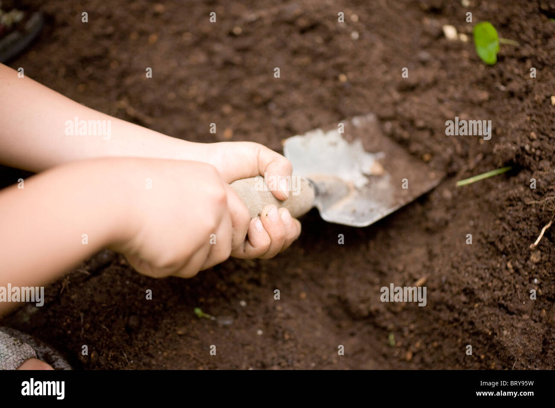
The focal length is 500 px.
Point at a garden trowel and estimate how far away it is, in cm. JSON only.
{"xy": [344, 175], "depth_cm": 50.4}
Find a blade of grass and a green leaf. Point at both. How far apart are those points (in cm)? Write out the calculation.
Blade of grass: at (483, 176), depth ≈ 46.6 cm
Green leaf: at (486, 42), depth ≈ 49.0 cm
Gap in the image plane ≈ 13.4 cm
Depth gap = 49.0 - 46.6 = 2.4 cm
Straight-line distance = √(gap in the image plane² + depth gap²) = √(13.4² + 2.4²) = 13.6 cm
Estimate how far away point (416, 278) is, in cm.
46.4
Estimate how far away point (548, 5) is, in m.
0.46
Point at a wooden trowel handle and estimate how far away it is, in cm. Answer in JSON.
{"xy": [265, 197], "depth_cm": 38.9}
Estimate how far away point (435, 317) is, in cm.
45.2
